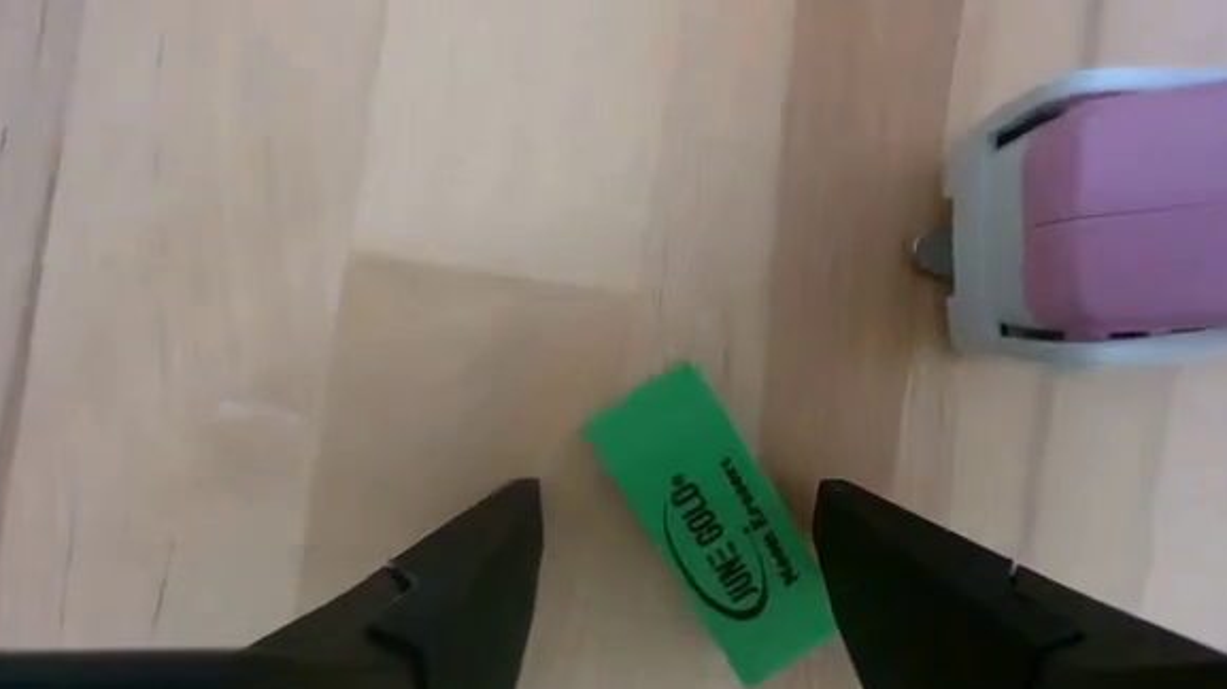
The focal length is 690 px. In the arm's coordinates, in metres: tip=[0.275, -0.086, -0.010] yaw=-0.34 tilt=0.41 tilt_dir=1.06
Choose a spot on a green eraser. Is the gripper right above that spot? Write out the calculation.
Green eraser: pixel (717, 522)
Going straight down, the gripper lands at: (688, 504)
Error right in the image ≈ 0.004 m
Error up in the image ≈ -0.002 m
Image right, in the arm's axes = (cos(yaw), sin(yaw)) = (cos(-0.34), sin(-0.34)) = (0.943, -0.333)
Image up, in the arm's axes = (-sin(yaw), cos(yaw)) = (0.333, 0.943)
Move = error right * image right + error up * image up = 0.004 * (0.943, -0.333) + (-0.002) * (0.333, 0.943) = (0.003, -0.003) m
New position = tip + move = (0.275, -0.086) + (0.003, -0.003) = (0.278, -0.089) m
Length of the move = sqrt(0.003^2 + (-0.003)^2) = 0.004 m
Lined up (within 0.02 m)? 0.004 < 0.02, so yes
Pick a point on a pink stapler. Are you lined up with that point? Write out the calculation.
Pink stapler: pixel (1160, 203)
Going straight down, the gripper lands at: (688, 504)
Error right in the image ≈ 0.042 m
Error up in the image ≈ 0.035 m
Image right, in the arm's axes = (cos(yaw), sin(yaw)) = (cos(-0.34), sin(-0.34)) = (0.943, -0.333)
Image up, in the arm's axes = (-sin(yaw), cos(yaw)) = (0.333, 0.943)
Move = error right * image right + error up * image up = 0.042 * (0.943, -0.333) + 0.035 * (0.333, 0.943) = (0.051, 0.019) m
New position = tip + move = (0.275, -0.086) + (0.051, 0.019) = (0.326, -0.067) m
Length of the move = sqrt(0.051^2 + 0.019^2) = 0.054 m
Lined up (within 0.02 m)? 0.054 >= 0.02, so no
